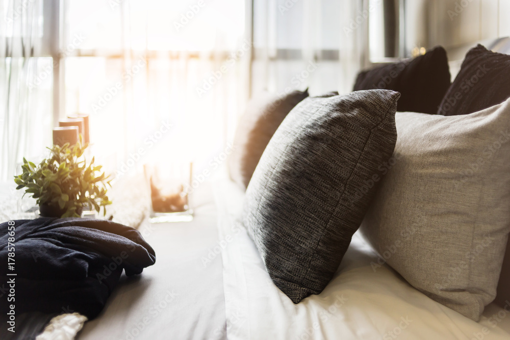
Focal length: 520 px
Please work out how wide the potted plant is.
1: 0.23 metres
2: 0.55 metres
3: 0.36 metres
1
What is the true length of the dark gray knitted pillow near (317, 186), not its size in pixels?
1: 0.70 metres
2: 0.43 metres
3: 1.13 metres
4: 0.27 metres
2
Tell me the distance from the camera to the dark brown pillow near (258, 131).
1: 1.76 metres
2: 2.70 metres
1
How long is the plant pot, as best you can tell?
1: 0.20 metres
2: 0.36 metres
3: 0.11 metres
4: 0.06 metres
3
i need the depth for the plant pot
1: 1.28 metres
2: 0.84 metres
1
